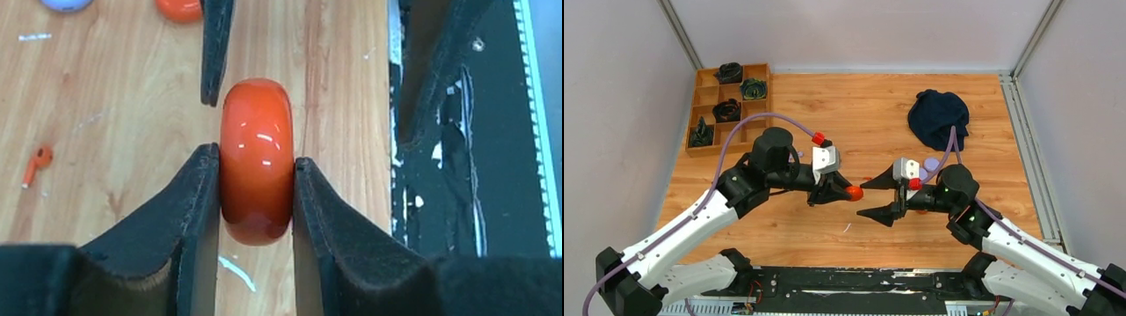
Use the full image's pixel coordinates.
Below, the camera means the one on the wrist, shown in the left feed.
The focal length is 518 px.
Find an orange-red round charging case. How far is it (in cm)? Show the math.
Location: (258, 123)
Edge pixels: (257, 79), (257, 245)
Size in the image = 245 - 79 = 166 px
Actual size ≈ 4.6 cm
Depth = focal length · actual size / size in the image = 518 · 4.6 / 166 = 14.4 cm
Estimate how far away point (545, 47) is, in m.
0.447
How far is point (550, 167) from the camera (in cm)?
40.2
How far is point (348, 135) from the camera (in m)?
0.405
